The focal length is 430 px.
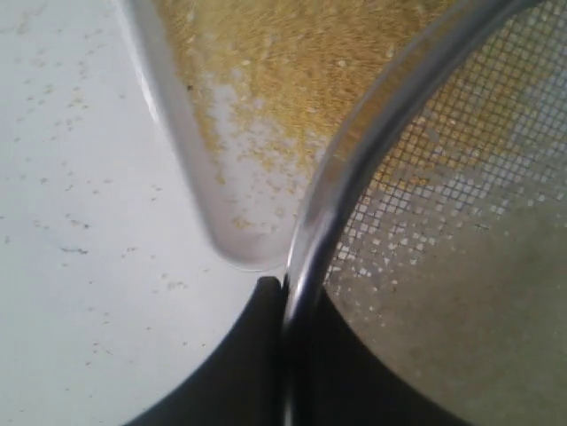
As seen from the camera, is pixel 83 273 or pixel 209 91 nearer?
pixel 209 91

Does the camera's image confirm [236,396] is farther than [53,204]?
No

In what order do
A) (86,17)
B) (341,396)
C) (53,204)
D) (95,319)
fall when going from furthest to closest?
(95,319) > (53,204) > (86,17) > (341,396)

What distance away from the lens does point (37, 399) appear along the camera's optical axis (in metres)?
0.280

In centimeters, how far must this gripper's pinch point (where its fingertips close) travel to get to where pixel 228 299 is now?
16.0

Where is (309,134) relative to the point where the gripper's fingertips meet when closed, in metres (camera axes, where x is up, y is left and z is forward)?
(0.064, -0.013, 0.120)

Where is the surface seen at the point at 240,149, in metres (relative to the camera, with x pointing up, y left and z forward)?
(0.024, 0.023, 0.239)

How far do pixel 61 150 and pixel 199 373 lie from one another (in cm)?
19.5

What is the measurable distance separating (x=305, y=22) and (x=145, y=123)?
0.097 meters

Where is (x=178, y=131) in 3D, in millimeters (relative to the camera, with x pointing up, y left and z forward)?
(33, 55, 232)

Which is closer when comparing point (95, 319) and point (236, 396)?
point (236, 396)

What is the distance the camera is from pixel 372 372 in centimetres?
7.3

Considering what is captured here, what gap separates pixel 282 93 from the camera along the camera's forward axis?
23.1 cm

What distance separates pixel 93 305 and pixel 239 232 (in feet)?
0.323

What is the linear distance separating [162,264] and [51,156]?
3.31 inches

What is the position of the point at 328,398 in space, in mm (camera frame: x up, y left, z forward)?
(-30, -7, 65)

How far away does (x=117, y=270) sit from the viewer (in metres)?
0.257

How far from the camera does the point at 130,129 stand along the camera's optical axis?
0.231 meters

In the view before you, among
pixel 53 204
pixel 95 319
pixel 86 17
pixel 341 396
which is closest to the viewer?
pixel 341 396

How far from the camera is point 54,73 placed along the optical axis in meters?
0.219

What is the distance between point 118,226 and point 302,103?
12.4 cm

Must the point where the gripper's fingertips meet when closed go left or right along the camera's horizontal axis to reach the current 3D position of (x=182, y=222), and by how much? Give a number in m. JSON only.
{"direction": "left", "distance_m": 0.058}

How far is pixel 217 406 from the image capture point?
6.3 centimetres

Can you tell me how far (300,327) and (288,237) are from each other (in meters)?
0.170

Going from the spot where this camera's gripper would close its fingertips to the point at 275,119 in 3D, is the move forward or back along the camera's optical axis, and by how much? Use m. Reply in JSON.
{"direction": "forward", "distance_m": 0.116}

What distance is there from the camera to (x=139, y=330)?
272 millimetres

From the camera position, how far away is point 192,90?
226mm
